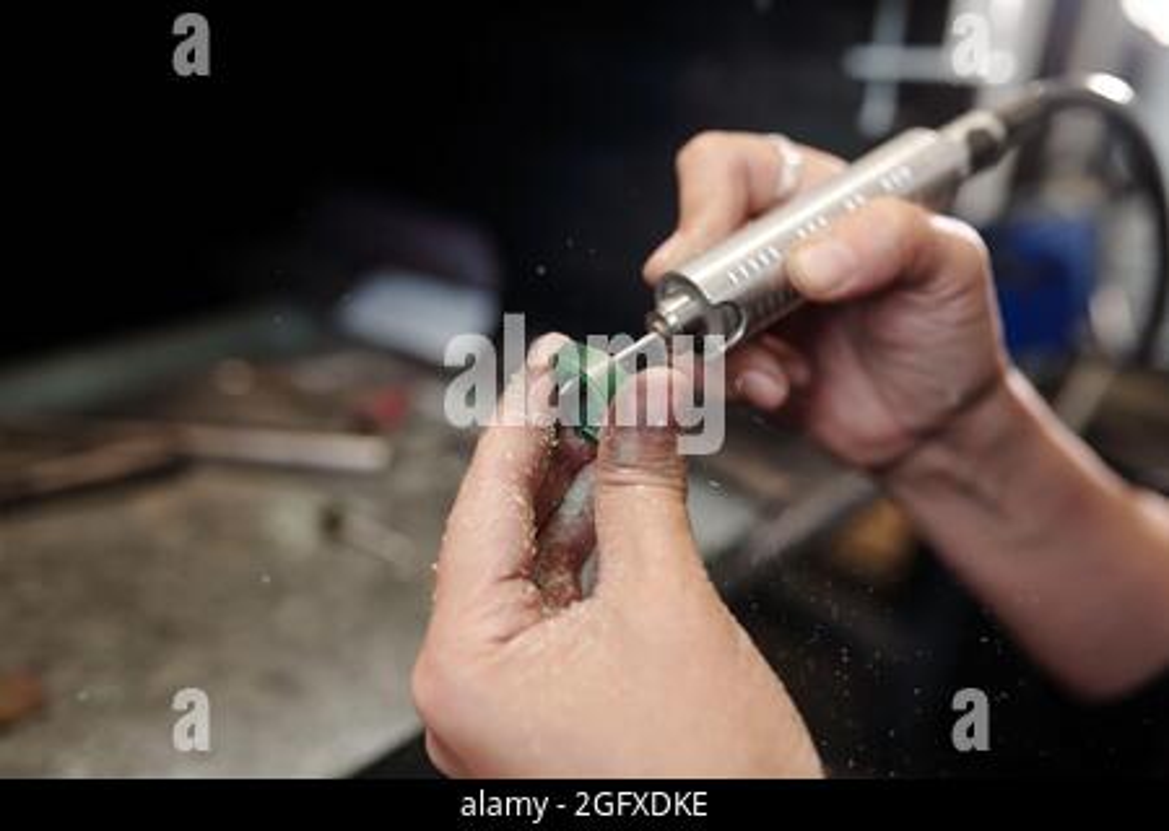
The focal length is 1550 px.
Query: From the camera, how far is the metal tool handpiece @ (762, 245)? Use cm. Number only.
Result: 47.2
